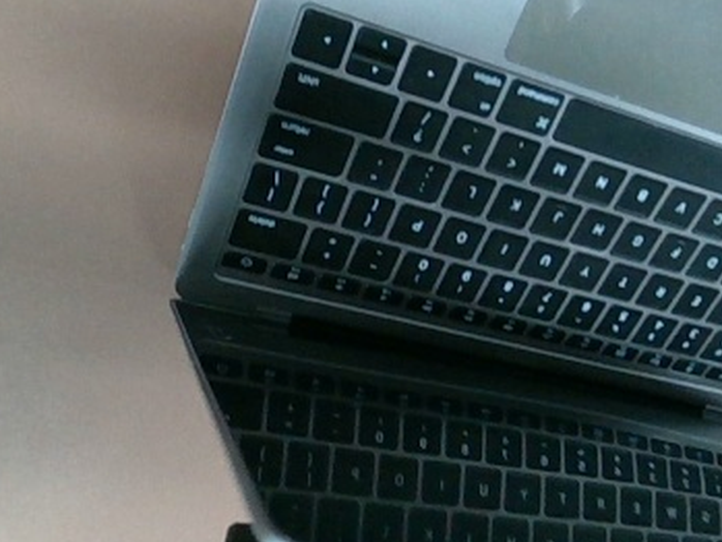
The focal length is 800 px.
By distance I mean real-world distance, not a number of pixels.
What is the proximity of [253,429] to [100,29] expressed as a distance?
137mm

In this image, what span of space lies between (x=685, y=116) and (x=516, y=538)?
17.7cm

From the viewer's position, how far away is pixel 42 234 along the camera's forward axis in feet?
0.930

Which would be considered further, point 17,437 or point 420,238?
point 17,437

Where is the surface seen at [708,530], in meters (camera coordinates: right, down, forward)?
(0.103, 0.077, 0.243)

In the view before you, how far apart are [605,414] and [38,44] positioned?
0.836ft

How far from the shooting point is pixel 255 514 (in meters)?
0.166

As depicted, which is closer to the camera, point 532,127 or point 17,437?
point 532,127

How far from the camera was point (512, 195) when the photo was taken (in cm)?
30.5

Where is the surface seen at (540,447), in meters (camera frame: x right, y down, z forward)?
(0.059, 0.058, 0.268)

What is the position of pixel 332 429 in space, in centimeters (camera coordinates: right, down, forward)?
(-0.8, 4.5, 22.7)

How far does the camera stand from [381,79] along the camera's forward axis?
271 millimetres

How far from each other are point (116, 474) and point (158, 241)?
0.119 m

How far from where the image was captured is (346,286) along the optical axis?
0.312 meters

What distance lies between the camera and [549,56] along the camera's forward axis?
0.278 metres

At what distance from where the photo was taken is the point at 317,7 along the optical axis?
0.839ft

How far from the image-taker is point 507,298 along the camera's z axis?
330 mm

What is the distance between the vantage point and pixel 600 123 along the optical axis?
29.5cm

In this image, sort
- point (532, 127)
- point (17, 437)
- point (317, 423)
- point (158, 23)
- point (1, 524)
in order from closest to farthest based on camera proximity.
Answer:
point (317, 423) < point (158, 23) < point (532, 127) < point (17, 437) < point (1, 524)

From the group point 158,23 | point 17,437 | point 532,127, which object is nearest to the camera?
point 158,23

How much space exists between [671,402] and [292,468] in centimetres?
24.1

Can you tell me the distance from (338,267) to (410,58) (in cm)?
8.3

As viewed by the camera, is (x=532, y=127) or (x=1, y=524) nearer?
(x=532, y=127)
